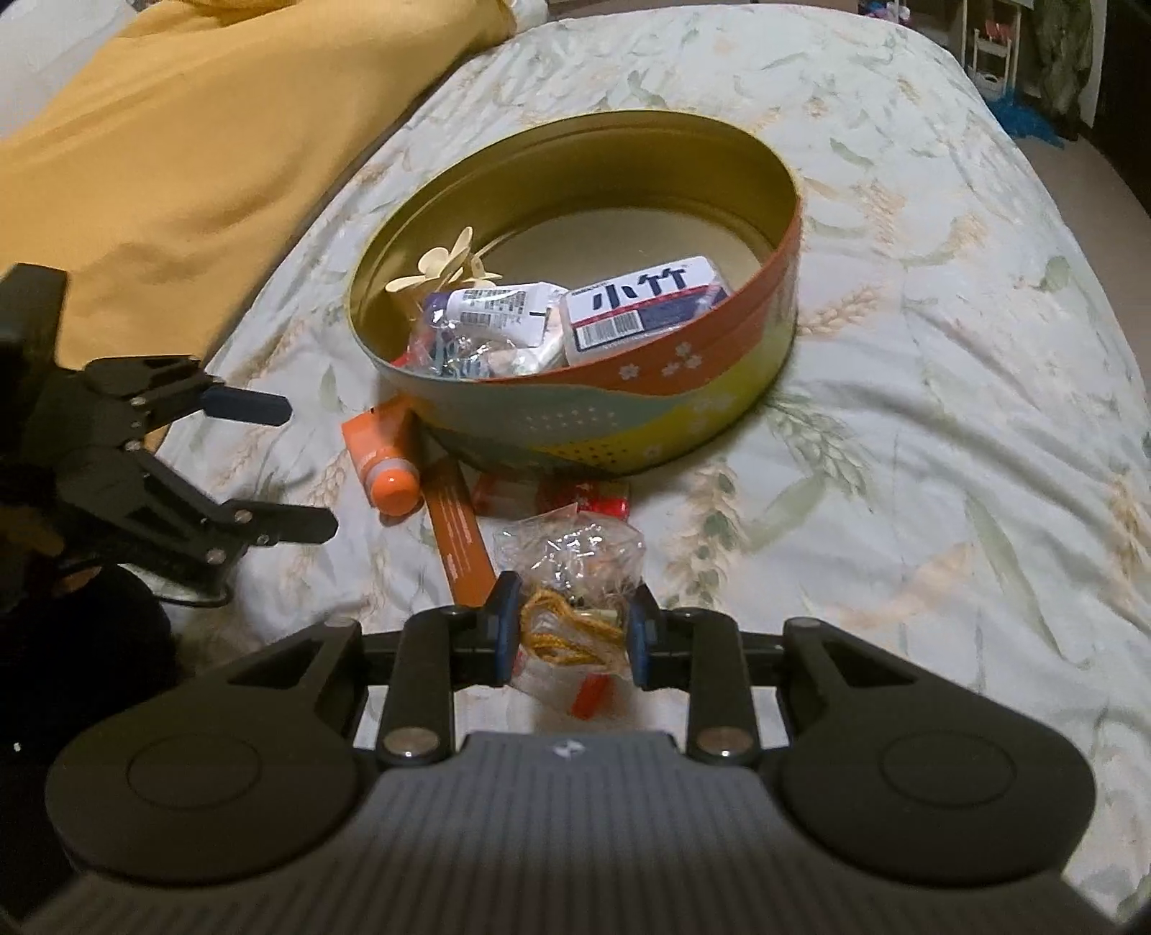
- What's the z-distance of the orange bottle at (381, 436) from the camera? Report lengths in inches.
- About 12.1 inches.
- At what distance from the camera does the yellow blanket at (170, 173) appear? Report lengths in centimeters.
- Close to 37.9 centimeters.
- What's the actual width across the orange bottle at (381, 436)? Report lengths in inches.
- I'd put it at 1.4 inches.
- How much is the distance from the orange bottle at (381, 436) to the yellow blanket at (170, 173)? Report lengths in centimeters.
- 41.8 centimeters or so.
